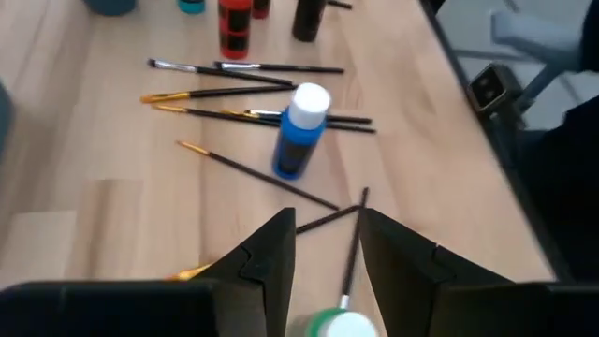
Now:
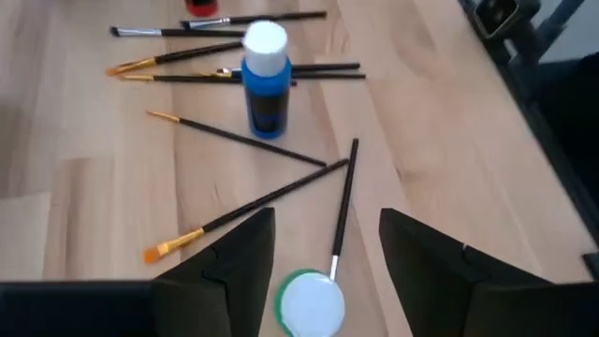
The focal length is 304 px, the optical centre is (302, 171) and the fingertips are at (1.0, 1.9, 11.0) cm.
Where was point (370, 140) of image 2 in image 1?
[378, 191]
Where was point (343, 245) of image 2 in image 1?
[352, 286]
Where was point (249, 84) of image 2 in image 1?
[286, 132]
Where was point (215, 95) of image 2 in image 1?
[241, 132]
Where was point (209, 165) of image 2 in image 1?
[232, 199]
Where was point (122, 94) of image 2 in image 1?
[153, 122]
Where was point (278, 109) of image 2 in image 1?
[304, 156]
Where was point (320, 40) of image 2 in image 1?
[337, 94]
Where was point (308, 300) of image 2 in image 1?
out of view
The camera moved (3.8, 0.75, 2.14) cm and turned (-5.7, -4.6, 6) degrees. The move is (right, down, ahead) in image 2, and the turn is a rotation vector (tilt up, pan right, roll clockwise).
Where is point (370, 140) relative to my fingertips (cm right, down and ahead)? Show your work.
Match in image 1: (378, 191)
Lens distortion: small
With the camera's turn undone = (378, 191) rotated by (5.7, 4.6, -6) degrees = (405, 151)
Disparity in x = 405 − 370 = 35 px
Pixels from centre = 405 − 302 = 103 px
Depth = (focal length × move right − pixels from centre × move ahead) ÷ disparity = (304 × 3.8 − 103 × 2.14) ÷ 35 = (1155.2 − 220.42) ÷ 35 = 934.78 ÷ 35 = 26.7 cm
Right of the camera = (x − centre x) × depth ÷ focal length = (370 − 302) × 26.7 ÷ 304 = 6.0 cm
Down from the camera = (y − centre y) × depth ÷ focal length = (140 − 171) × 26.7 ÷ 304 = -2.7 cm
From the fingertips = (right, down, depth) − fingertips = (6.0, -2.7, 26.7) − (1.0, 1.9, 11.0) = (5.0, -4.6, 15.7) cm
Would the fingertips close on that exact spot? no
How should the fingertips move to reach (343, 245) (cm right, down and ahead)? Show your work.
Match in image 1: (352, 286)
Lens distortion: small
With the camera's turn undone = (352, 286) rotated by (5.7, 4.6, -6) degrees = (386, 247)
Disparity in x = 386 − 343 = 43 px
Pixels from centre = 386 − 302 = 84 px
Depth = (focal length × move right − pixels from centre × move ahead) ÷ disparity = (304 × 3.8 − 84 × 2.14) ÷ 43 = (1155.2 − 179.76) ÷ 43 = 975.44 ÷ 43 = 22.7 cm
Right of the camera = (x − centre x) × depth ÷ focal length = (343 − 302) × 22.7 ÷ 304 = 3.1 cm
Down from the camera = (y − centre y) × depth ÷ focal length = (245 − 171) × 22.7 ÷ 304 = 5.5 cm
From the fingertips = (right, down, depth) − fingertips = (3.1, 5.5, 22.7) − (1.0, 1.9, 11.0) = (2.1, 3.6, 11.7) cm
Would the fingertips close on that exact spot? no
